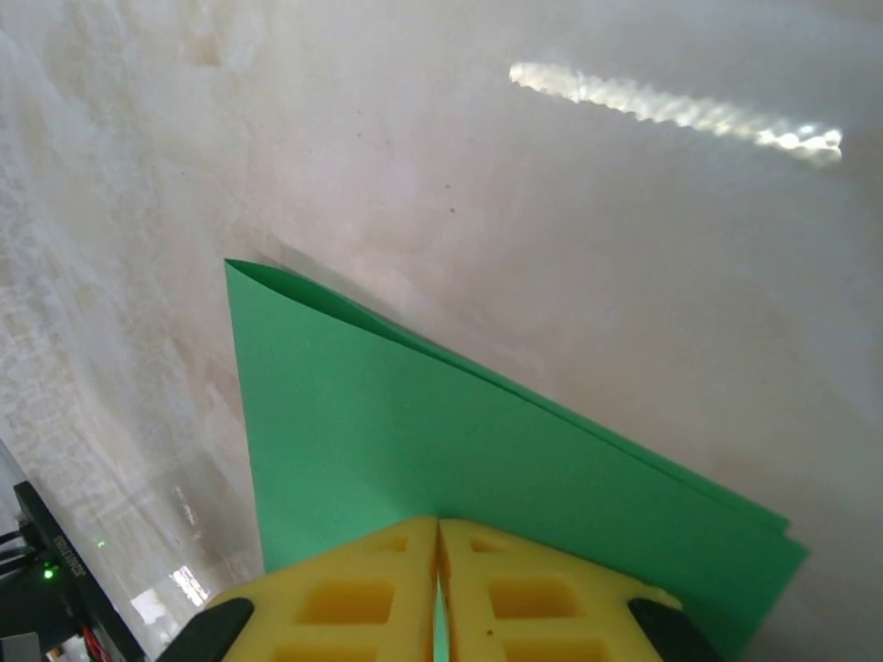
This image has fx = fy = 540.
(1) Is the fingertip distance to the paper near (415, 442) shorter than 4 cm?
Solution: yes
